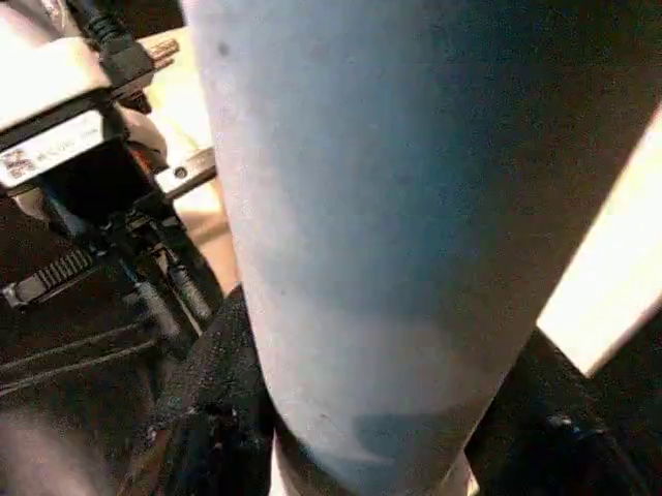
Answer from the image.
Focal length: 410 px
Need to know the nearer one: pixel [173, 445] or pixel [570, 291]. pixel [173, 445]
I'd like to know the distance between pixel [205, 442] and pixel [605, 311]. 25.1 cm
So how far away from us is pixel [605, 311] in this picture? 23.9 cm
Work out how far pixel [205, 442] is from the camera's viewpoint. 6.6 cm
